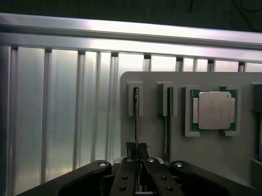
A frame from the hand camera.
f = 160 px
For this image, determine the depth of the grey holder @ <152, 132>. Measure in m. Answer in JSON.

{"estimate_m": 0.193}

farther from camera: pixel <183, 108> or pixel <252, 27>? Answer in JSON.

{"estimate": "pixel <252, 27>"}

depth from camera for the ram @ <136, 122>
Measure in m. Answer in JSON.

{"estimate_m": 0.179}

